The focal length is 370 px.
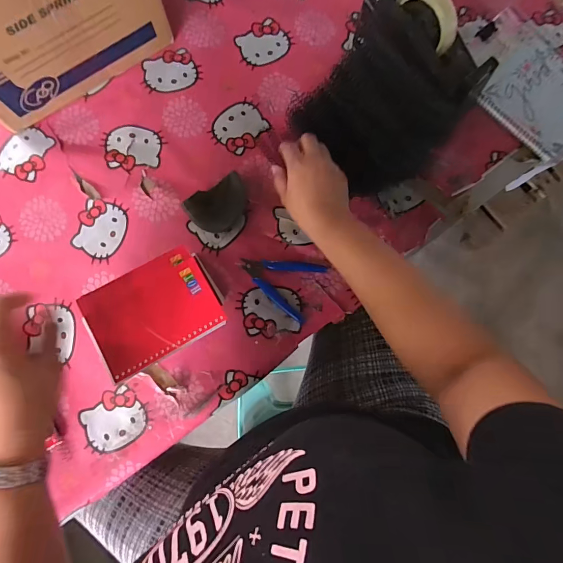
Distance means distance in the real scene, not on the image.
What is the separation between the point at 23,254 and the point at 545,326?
4.501 feet

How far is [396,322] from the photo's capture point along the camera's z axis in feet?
1.27

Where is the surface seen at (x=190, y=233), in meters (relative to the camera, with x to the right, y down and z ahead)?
(-0.131, -0.069, 0.525)

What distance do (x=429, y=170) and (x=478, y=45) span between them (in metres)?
0.22

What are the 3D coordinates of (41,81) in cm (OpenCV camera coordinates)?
(-32.7, -27.3, 49.8)

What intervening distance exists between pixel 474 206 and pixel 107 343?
52.6 centimetres

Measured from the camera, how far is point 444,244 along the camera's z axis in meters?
1.25

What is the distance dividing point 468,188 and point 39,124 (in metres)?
0.64

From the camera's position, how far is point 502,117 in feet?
1.83

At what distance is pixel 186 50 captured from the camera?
1.872ft

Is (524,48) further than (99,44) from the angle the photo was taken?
Yes

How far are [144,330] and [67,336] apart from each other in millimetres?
172

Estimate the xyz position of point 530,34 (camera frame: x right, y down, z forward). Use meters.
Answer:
(0.393, -0.390, 0.577)

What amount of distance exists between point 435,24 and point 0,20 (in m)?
0.52

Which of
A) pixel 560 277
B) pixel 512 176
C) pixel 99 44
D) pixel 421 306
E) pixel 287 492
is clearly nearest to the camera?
pixel 287 492

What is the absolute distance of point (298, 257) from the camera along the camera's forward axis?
522mm

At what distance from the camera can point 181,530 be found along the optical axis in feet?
0.84

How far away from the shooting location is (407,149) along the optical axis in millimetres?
529

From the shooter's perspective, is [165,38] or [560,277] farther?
[560,277]

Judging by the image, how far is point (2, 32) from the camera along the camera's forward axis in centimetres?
42.1

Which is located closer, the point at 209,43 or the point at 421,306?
the point at 421,306

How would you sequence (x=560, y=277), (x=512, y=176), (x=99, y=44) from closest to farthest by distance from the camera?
1. (x=99, y=44)
2. (x=512, y=176)
3. (x=560, y=277)

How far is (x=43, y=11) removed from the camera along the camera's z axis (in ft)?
1.40
